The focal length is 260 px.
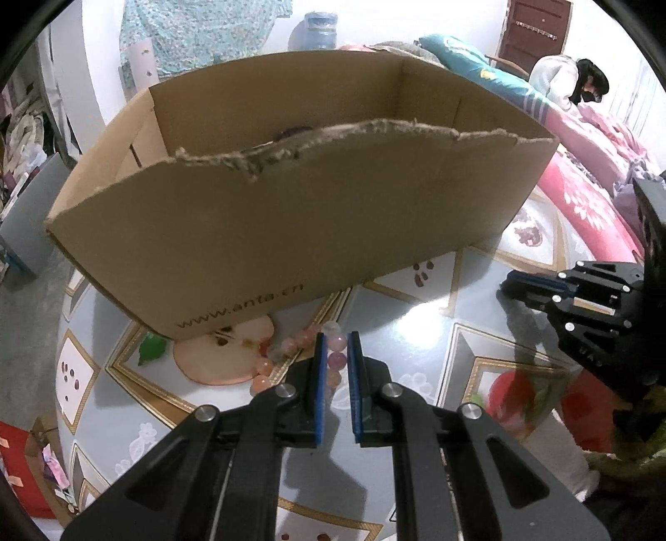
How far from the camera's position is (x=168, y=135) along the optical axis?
196 millimetres

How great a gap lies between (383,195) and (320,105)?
0.222m

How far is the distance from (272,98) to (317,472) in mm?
321

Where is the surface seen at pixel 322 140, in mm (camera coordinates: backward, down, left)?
(-69, -43, 3)

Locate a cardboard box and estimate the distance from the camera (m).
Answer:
(271, 233), 0.096 m

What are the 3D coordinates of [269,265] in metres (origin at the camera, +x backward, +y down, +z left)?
(-0.113, -0.007, 0.029)

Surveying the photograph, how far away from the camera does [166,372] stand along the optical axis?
127 mm

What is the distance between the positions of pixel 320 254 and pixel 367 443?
0.085m

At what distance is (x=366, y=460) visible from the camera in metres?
0.111

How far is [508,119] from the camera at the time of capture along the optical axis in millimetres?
148

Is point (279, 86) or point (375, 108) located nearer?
point (279, 86)

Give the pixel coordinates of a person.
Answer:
[570, 83]

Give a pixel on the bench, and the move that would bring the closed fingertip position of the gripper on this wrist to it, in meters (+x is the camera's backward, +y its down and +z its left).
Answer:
(416, 333), offset (-0.022, -0.002, -0.052)

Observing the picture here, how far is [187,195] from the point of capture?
0.065m

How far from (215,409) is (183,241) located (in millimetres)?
58

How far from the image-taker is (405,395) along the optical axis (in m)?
0.074

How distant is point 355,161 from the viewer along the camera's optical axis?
0.265ft

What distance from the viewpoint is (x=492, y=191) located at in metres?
0.134

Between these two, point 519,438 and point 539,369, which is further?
point 539,369

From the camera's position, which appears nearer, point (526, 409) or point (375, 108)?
point (526, 409)
